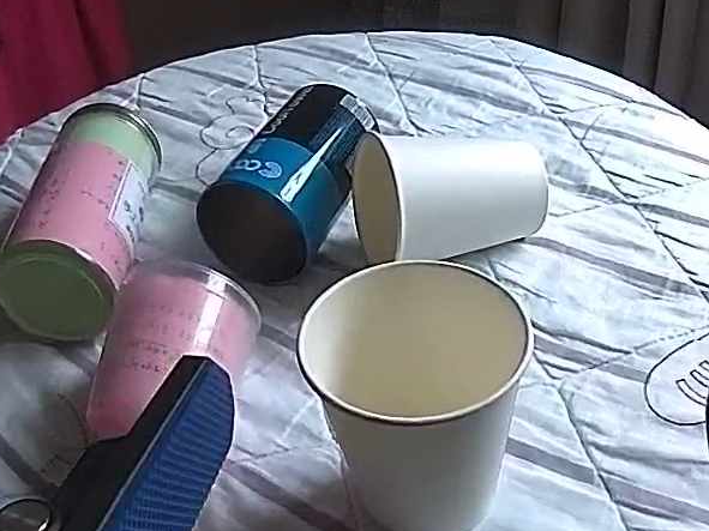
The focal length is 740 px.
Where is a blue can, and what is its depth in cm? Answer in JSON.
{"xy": [270, 213], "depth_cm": 34.9}
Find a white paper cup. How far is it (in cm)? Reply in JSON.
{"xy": [416, 354], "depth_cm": 26.1}
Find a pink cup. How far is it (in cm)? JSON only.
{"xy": [176, 311], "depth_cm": 27.4}
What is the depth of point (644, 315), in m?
0.353
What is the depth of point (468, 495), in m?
0.236
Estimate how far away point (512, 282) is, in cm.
37.3
